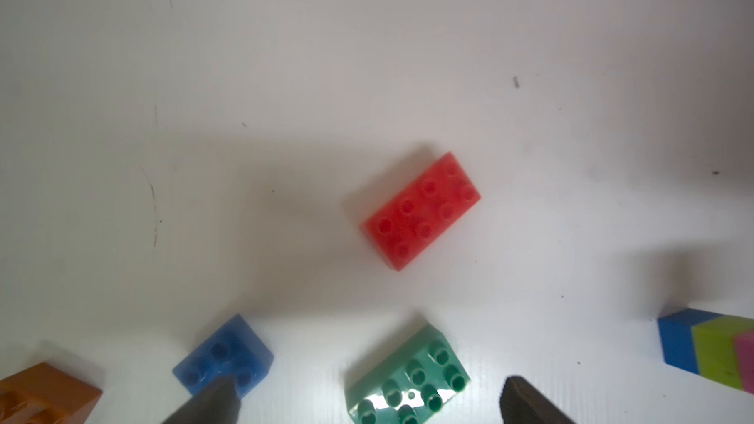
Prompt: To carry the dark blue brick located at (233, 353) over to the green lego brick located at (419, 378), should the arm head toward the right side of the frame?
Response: Yes.

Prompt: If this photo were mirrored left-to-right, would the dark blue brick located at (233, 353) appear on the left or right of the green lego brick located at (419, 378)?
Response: Right.

